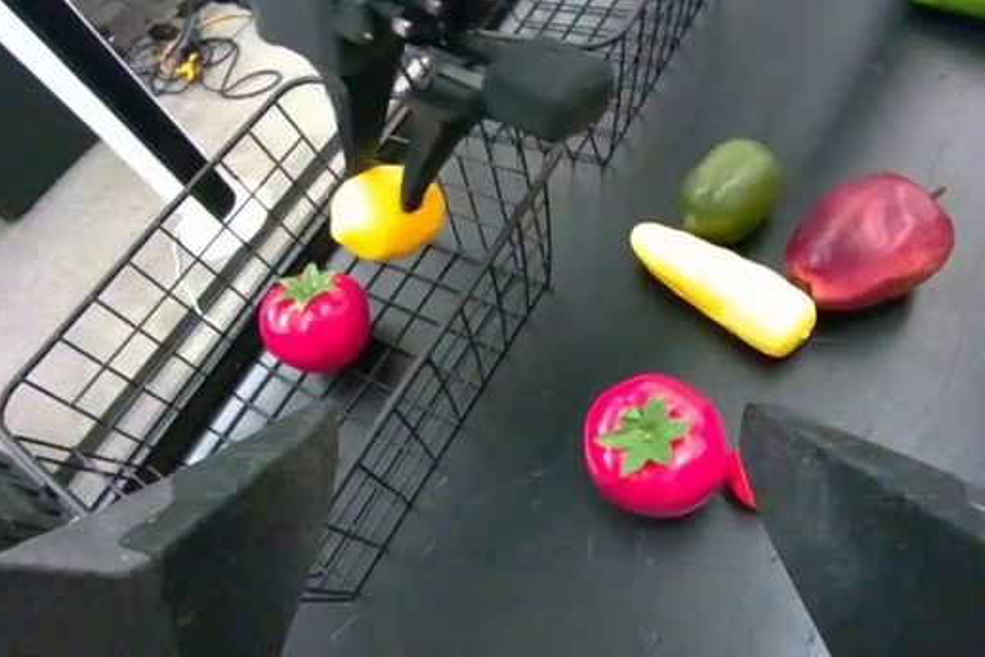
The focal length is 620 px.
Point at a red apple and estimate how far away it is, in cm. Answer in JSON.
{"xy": [873, 239], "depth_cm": 31.5}
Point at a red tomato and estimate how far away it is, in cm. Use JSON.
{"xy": [314, 310], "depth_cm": 38.7}
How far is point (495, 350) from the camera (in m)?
0.410
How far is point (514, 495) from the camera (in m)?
0.356
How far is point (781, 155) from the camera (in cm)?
42.6
